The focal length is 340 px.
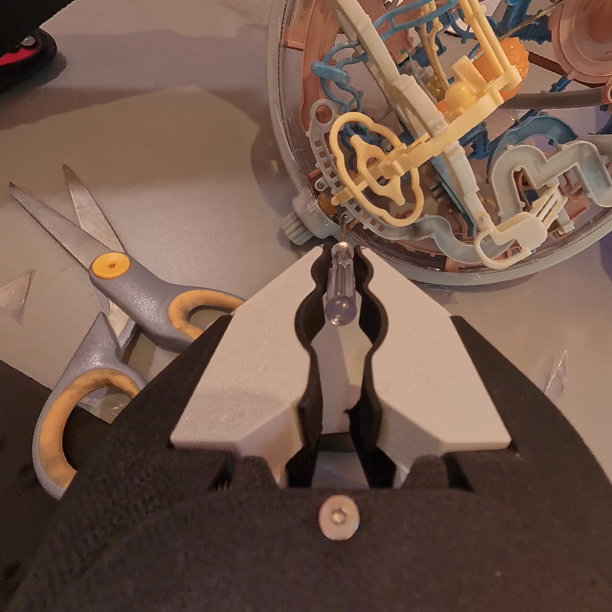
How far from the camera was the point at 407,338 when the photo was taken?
0.279 feet

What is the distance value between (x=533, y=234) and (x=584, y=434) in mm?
124

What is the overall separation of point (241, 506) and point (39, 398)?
0.156 m

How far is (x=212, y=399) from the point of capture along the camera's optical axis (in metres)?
0.075

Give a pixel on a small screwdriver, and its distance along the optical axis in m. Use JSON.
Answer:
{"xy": [339, 289], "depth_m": 0.115}

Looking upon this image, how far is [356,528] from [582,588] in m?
0.029

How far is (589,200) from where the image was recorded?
0.153 m

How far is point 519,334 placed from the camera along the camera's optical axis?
197 mm

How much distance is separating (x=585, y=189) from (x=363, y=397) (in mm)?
152

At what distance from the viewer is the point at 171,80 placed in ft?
0.864

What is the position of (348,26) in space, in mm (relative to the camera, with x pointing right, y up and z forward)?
(19, 121, 138)

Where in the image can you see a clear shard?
(16, 294)

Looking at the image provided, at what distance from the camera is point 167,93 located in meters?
0.259

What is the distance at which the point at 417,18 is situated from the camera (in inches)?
4.90

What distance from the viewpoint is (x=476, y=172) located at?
0.160 meters

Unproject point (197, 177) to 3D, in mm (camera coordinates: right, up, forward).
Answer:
(-70, 87, 231)
